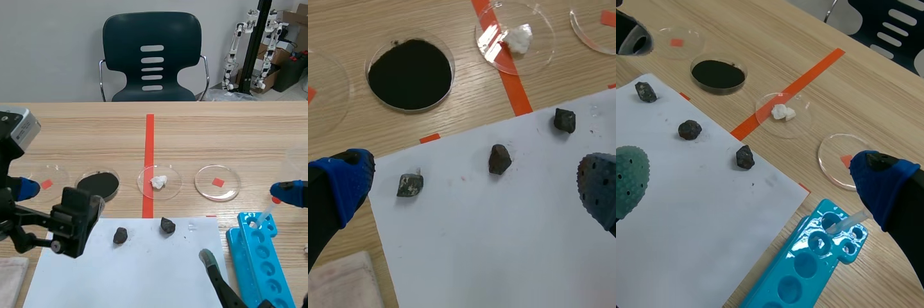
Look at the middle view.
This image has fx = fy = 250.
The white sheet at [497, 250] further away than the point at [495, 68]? no
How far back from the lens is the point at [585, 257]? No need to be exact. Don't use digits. two hundred forty-six millimetres
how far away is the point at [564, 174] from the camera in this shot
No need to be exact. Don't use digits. two hundred sixty millimetres
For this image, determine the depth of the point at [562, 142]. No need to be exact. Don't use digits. two hundred sixty-six millimetres
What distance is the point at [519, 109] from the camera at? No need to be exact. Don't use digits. two hundred sixty-seven millimetres
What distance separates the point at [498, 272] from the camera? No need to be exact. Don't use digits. two hundred thirty millimetres
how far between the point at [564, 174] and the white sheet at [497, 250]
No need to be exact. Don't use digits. one hundred two millimetres
